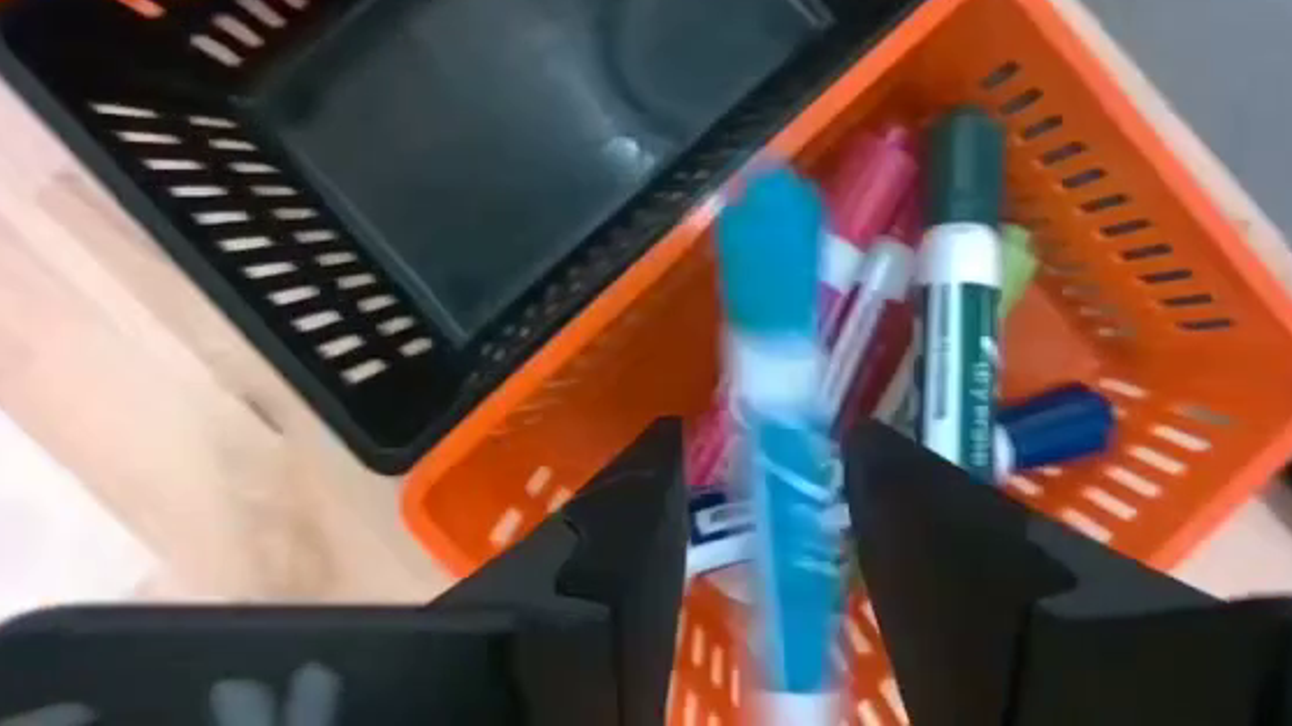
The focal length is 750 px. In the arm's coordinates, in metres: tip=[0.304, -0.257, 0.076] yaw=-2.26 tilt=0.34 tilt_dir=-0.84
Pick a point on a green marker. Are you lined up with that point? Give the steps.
Green marker: pixel (966, 138)
Spot straight below the gripper: (719, 375)
Gap right in the image ~ 0.049 m
Gap up in the image ~ 0.054 m
Image right, in the arm's axes = (cos(yaw), sin(yaw)) = (cos(-2.26), sin(-2.26)) = (-0.636, -0.772)
Image up, in the arm's axes = (-sin(yaw), cos(yaw)) = (0.772, -0.636)
Move = gap right * image right + gap up * image up = 0.049 * (-0.636, -0.772) + 0.054 * (0.772, -0.636) = (0.011, -0.072) m
New position = tip + move = (0.304, -0.257) + (0.011, -0.072) = (0.315, -0.329) m
Length of the move = sqrt(0.011**2 + (-0.072)**2) = 0.073 m
Lined up (within 0.02 m)? 0.073 >= 0.02, so no
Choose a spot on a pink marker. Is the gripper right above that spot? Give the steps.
Pink marker: pixel (873, 179)
Spot straight below the gripper: (719, 375)
Gap right in the image ~ 0.032 m
Gap up in the image ~ 0.047 m
Image right, in the arm's axes = (cos(yaw), sin(yaw)) = (cos(-2.26), sin(-2.26)) = (-0.636, -0.772)
Image up, in the arm's axes = (-sin(yaw), cos(yaw)) = (0.772, -0.636)
Move = gap right * image right + gap up * image up = 0.032 * (-0.636, -0.772) + 0.047 * (0.772, -0.636) = (0.016, -0.055) m
New position = tip + move = (0.304, -0.257) + (0.016, -0.055) = (0.320, -0.312) m
Length of the move = sqrt(0.016**2 + (-0.055)**2) = 0.057 m
Lined up (within 0.02 m)? 0.057 >= 0.02, so no
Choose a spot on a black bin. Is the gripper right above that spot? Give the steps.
Black bin: pixel (404, 91)
Spot straight below the gripper: (719, 375)
Gap right in the image ~ -0.078 m
Gap up in the image ~ 0.071 m
Image right, in the arm's axes = (cos(yaw), sin(yaw)) = (cos(-2.26), sin(-2.26)) = (-0.636, -0.772)
Image up, in the arm's axes = (-sin(yaw), cos(yaw)) = (0.772, -0.636)
Move = gap right * image right + gap up * image up = -0.078 * (-0.636, -0.772) + 0.071 * (0.772, -0.636) = (0.104, 0.015) m
New position = tip + move = (0.304, -0.257) + (0.104, 0.015) = (0.408, -0.242) m
Length of the move = sqrt(0.104**2 + 0.015**2) = 0.105 m
Lined up (within 0.02 m)? 0.105 >= 0.02, so no
